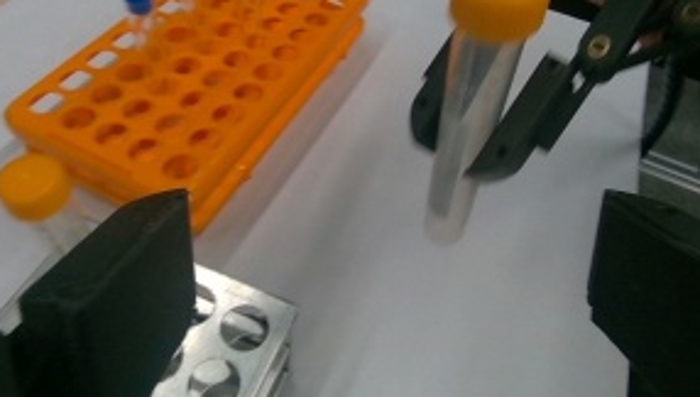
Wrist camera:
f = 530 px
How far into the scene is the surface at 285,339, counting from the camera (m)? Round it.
The surface at 285,339 has a depth from the camera of 0.21 m.

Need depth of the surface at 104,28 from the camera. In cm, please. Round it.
The distance between the lens and the surface at 104,28 is 41 cm.

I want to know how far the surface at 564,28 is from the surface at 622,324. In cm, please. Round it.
The distance from the surface at 564,28 to the surface at 622,324 is 45 cm.

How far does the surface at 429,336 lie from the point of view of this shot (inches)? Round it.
The camera is separated from the surface at 429,336 by 11 in.

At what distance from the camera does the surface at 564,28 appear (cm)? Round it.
The z-distance from the camera to the surface at 564,28 is 47 cm.

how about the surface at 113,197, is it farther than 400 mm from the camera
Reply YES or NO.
NO

